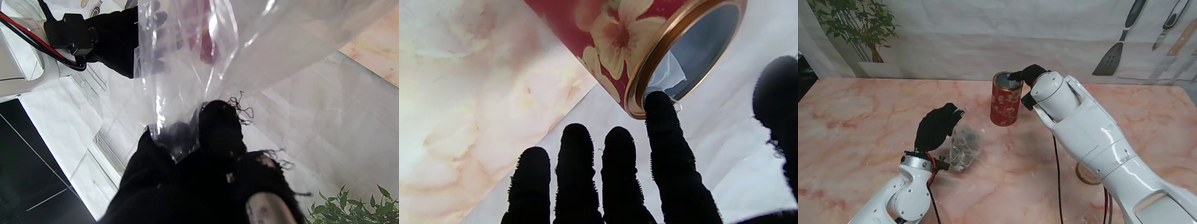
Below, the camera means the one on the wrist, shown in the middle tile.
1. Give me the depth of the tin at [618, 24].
120 millimeters
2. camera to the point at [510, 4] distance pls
230 millimeters
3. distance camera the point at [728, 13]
127 millimeters
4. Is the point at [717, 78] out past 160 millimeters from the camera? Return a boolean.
true
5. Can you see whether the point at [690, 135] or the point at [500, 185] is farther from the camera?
the point at [500, 185]
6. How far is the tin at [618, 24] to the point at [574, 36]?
36 millimeters
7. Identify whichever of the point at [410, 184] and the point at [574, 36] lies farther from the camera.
the point at [410, 184]
